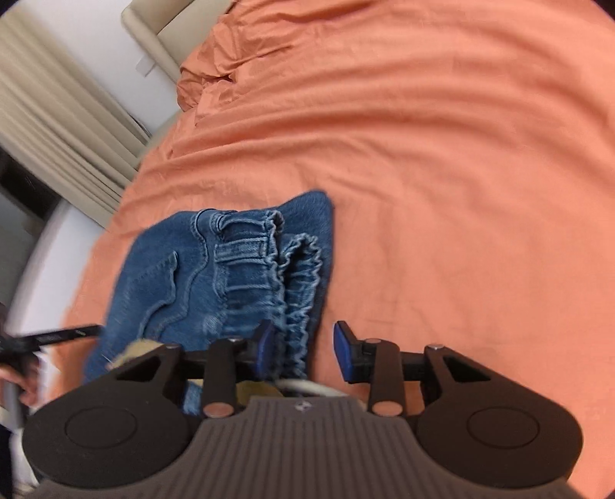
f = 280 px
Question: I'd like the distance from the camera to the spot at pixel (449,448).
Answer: around 0.04m

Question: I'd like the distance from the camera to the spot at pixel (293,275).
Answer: around 0.18m

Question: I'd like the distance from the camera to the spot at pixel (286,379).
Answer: around 0.13m

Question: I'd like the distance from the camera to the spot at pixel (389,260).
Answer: around 0.17m

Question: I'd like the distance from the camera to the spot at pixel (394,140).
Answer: around 0.22m

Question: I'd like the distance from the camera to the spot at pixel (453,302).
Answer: around 0.14m

